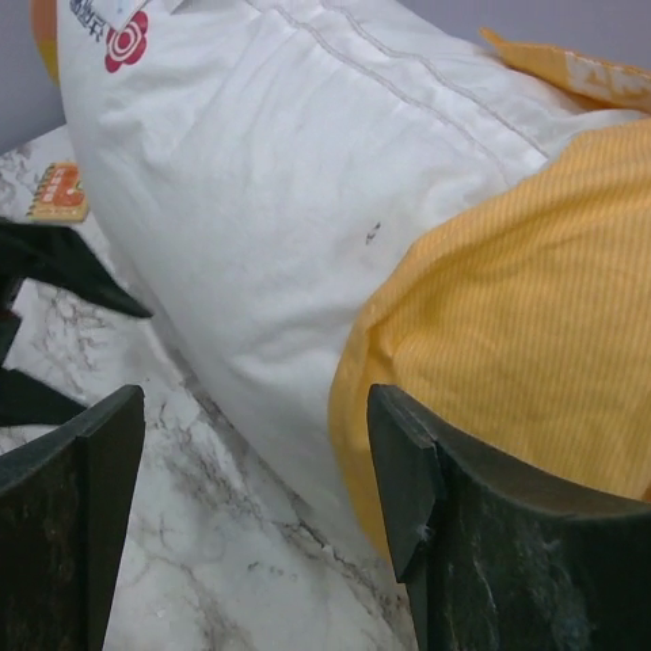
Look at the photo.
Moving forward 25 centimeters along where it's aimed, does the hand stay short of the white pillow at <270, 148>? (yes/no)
No.
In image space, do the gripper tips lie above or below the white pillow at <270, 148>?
Below.
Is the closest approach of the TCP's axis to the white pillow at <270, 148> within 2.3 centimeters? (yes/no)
No.
